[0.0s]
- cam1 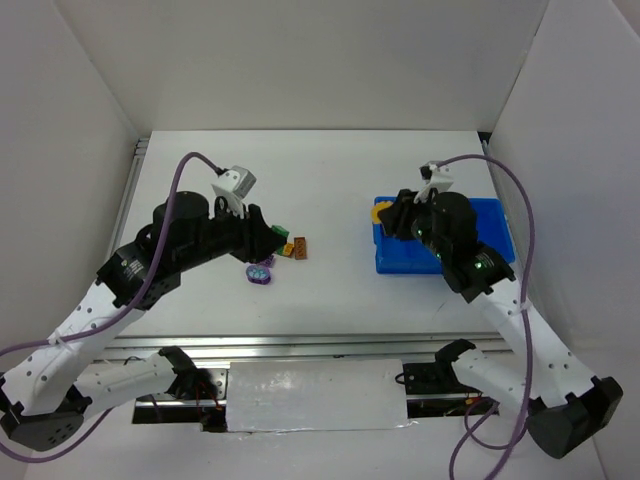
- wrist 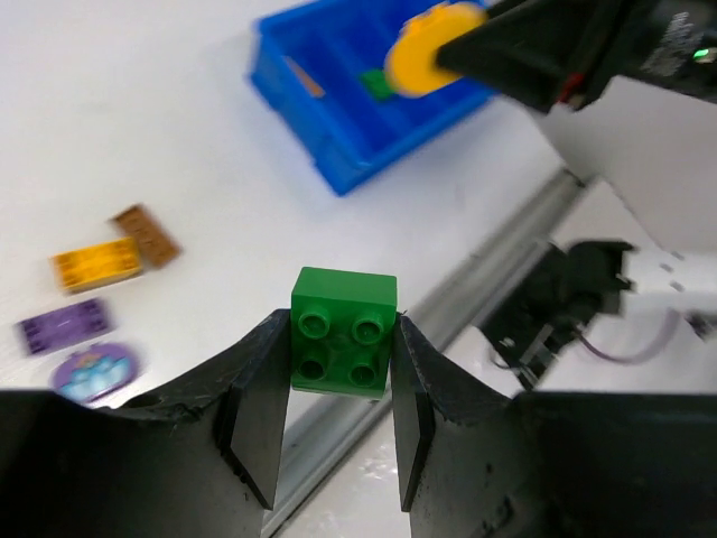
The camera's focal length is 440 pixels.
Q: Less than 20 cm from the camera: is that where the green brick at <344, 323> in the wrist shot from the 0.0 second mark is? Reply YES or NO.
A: YES
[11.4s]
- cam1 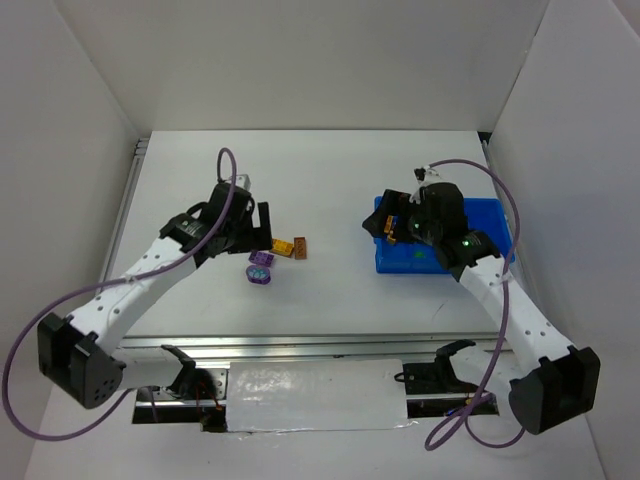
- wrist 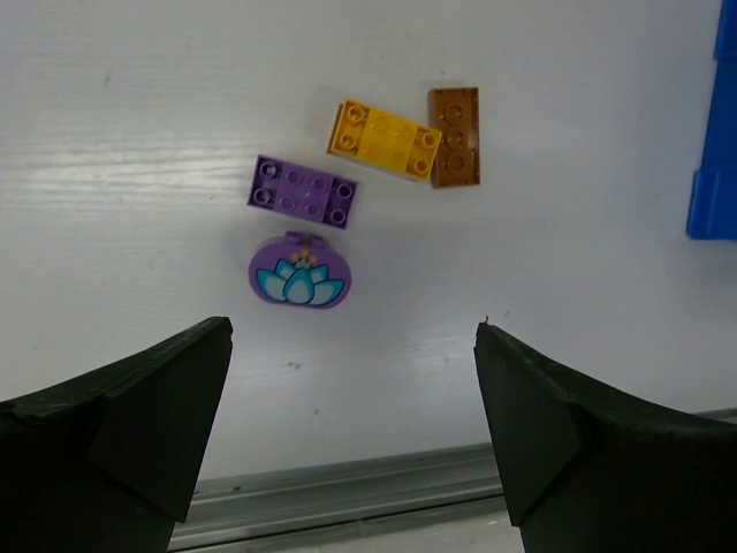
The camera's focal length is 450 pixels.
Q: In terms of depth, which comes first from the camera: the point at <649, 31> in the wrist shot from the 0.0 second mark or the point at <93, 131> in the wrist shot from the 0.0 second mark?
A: Comparing how far the point at <649, 31> in the wrist shot from the 0.0 second mark and the point at <93, 131> in the wrist shot from the 0.0 second mark are from the camera, the nearer is the point at <649, 31> in the wrist shot from the 0.0 second mark.
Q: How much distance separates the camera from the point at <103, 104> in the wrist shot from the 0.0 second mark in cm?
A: The point at <103, 104> in the wrist shot from the 0.0 second mark lies at roughly 45.5 cm from the camera.
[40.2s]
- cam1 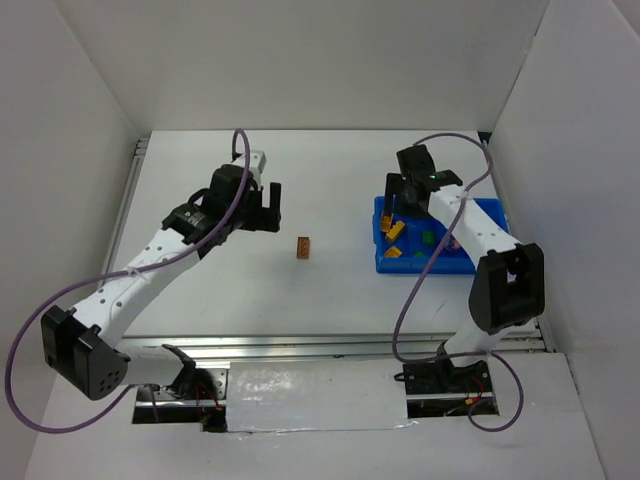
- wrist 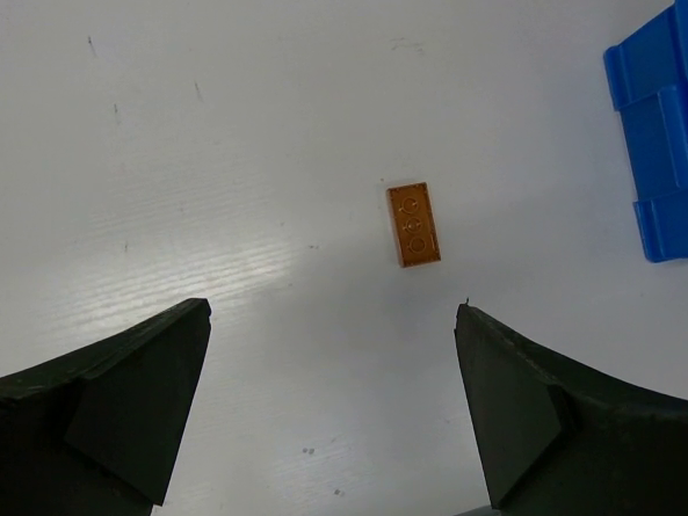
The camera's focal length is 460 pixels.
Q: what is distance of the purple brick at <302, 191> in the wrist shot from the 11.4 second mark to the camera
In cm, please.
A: The camera's distance to the purple brick at <302, 191> in the wrist shot from the 11.4 second mark comes out to 27.7 cm.
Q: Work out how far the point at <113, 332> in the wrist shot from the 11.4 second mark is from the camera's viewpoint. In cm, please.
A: The distance between the lens and the point at <113, 332> in the wrist shot from the 11.4 second mark is 29.0 cm.
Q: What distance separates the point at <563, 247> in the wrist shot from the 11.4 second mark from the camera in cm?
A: The estimated depth of the point at <563, 247> in the wrist shot from the 11.4 second mark from the camera is 34.2 cm.
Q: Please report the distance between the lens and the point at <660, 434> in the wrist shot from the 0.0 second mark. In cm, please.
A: The point at <660, 434> in the wrist shot from the 0.0 second mark has a depth from the camera of 3.2 cm.
